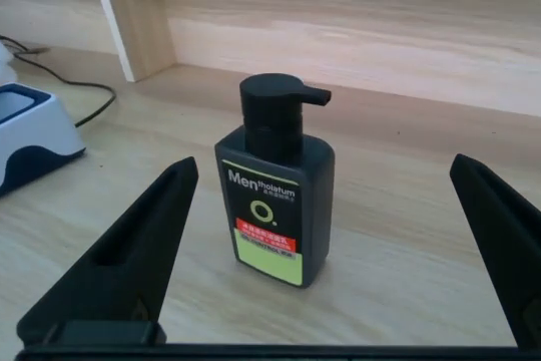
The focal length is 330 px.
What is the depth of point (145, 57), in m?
0.524
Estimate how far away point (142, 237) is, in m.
0.084
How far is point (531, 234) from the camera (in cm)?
8.6
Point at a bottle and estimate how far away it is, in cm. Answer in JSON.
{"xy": [277, 201], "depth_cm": 19.1}
